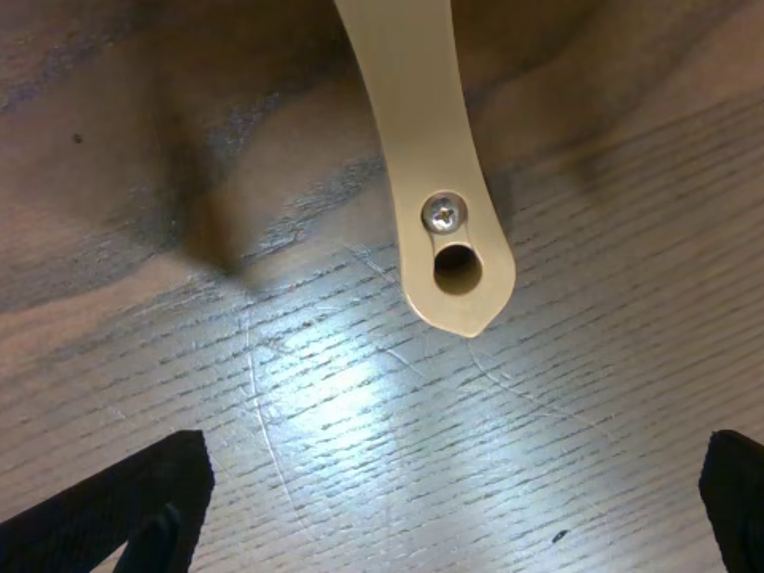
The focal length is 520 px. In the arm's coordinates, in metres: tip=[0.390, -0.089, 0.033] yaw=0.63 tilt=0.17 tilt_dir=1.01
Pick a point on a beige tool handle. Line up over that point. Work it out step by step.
Beige tool handle: pixel (459, 272)
Spot straight below the gripper: (425, 357)
Gap right in the picture ≈ 0.007 m
Gap up in the picture ≈ 0.028 m
Picture right, in the arm's axes = (cos(yaw), sin(yaw)) = (cos(0.63), sin(0.63)) = (0.808, 0.589)
Picture up, in the arm's axes = (-sin(yaw), cos(yaw)) = (-0.589, 0.808)
Move = gap right × picture right + gap up × picture up = 0.007 × (0.808, 0.589) + 0.028 × (-0.589, 0.808) = (-0.011, 0.027) m
New position = tip + move = (0.390, -0.089) + (-0.011, 0.027) = (0.379, -0.062) m
Length of the move = √((-0.011)² + 0.027²) = 0.029 m
Already lined up (within 0.02 m)? 0.029 ≥ 0.02, so no
